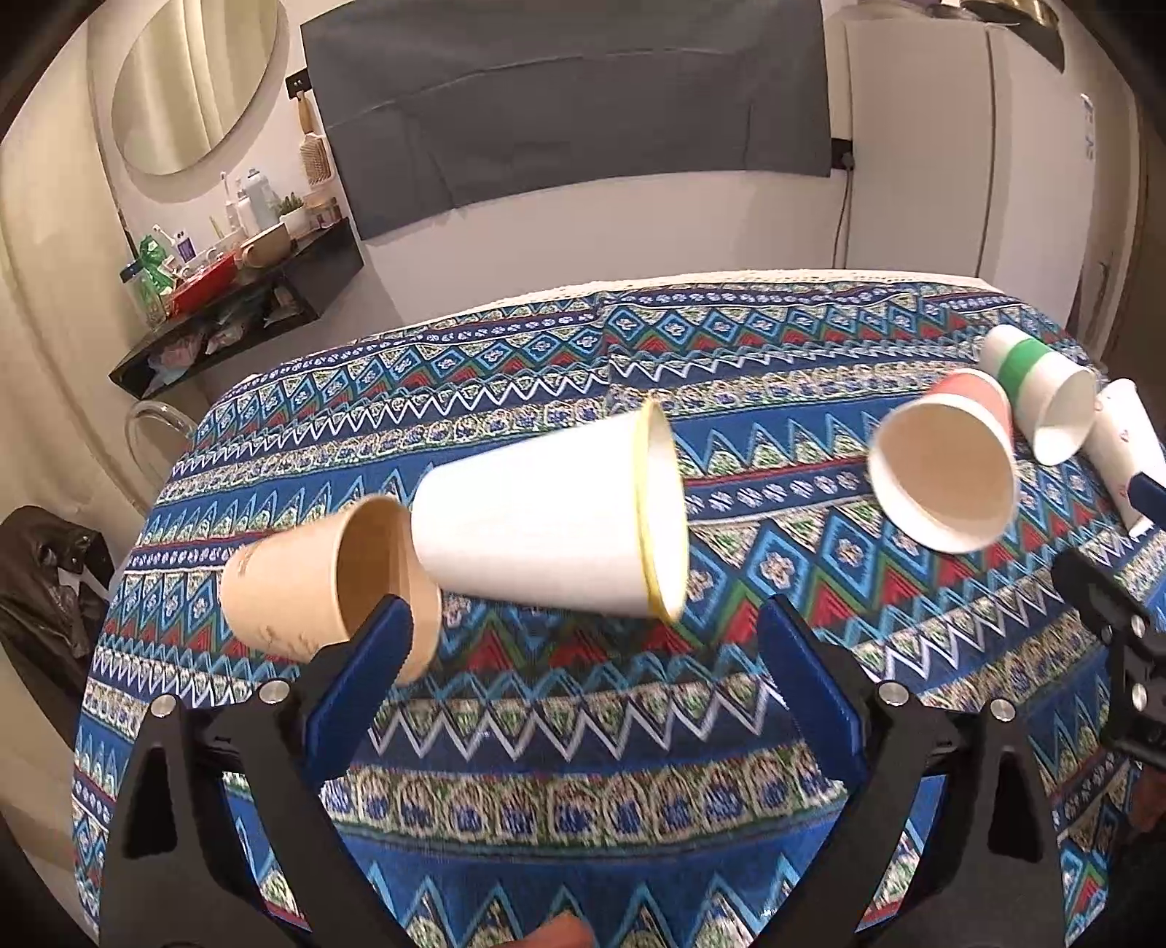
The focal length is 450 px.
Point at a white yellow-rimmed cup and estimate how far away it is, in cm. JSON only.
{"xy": [573, 518], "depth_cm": 13.0}
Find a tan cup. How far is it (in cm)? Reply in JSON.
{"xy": [297, 591], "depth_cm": 12.9}
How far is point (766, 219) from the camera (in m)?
0.93
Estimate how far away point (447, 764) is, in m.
0.14
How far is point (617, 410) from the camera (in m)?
0.26
